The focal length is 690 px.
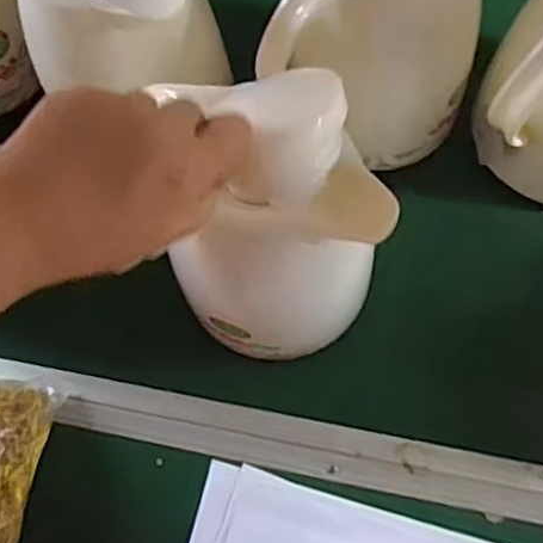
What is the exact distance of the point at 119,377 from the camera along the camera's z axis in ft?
1.780

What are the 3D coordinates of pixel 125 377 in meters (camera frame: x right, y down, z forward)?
(-0.111, 0.078, 0.545)

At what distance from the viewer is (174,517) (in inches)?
22.53

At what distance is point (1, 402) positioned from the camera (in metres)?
0.549

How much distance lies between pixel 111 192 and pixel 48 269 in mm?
41

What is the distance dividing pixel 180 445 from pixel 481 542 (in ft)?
0.779

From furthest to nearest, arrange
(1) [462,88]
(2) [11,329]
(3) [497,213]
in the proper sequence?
(3) [497,213] > (1) [462,88] > (2) [11,329]

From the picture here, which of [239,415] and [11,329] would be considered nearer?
[11,329]

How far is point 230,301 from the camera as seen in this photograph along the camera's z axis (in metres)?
0.494

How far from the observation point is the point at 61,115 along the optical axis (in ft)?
0.912

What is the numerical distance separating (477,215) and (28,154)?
44.7cm

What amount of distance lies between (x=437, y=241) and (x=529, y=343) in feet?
0.374

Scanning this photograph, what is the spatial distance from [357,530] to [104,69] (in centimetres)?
38.8

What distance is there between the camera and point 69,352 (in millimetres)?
510

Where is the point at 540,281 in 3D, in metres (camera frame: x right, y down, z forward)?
(0.233, 0.006, 0.615)

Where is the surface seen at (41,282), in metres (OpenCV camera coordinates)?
(-0.096, 0.003, 0.289)

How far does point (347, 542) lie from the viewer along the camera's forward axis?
1.812 feet

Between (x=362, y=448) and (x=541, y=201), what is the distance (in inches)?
10.21

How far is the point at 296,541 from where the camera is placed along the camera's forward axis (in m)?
0.553

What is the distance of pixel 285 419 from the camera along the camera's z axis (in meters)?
0.579

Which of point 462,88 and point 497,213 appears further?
point 497,213

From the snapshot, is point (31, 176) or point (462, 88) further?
point (462, 88)

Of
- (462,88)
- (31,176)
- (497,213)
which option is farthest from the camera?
(497,213)
